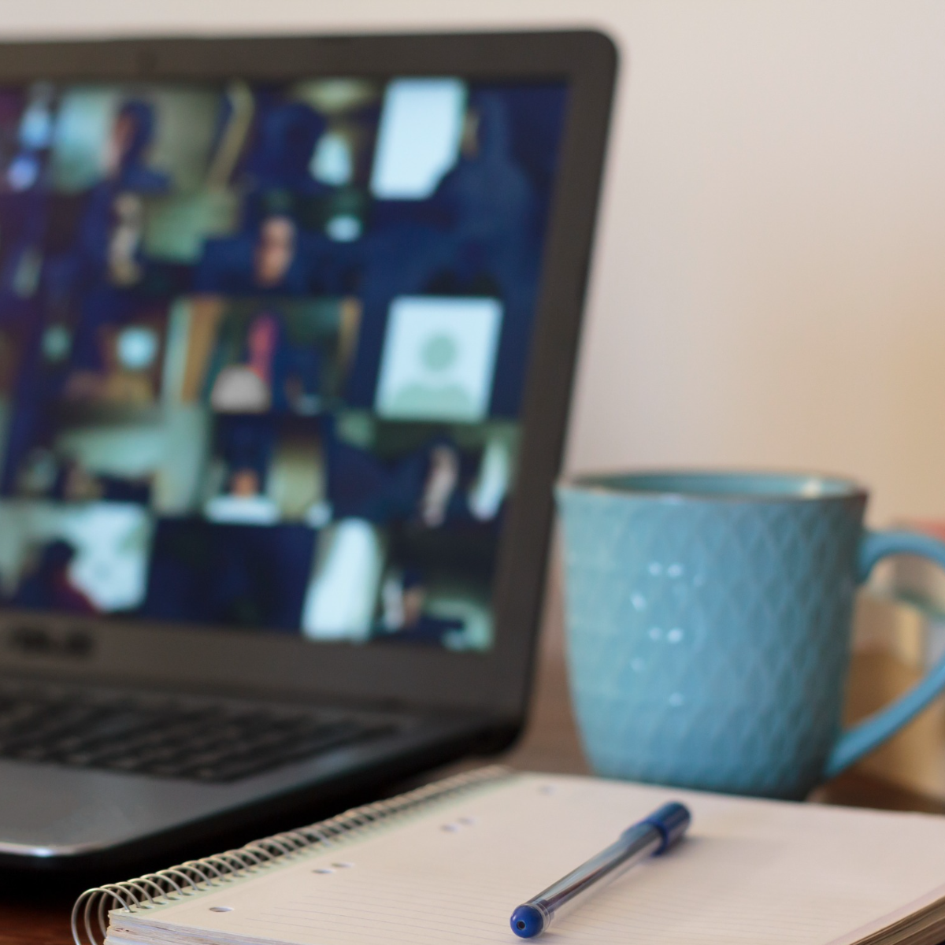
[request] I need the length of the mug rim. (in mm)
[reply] About 111 mm
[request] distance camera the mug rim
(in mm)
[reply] About 659 mm
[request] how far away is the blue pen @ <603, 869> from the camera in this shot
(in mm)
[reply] About 500 mm
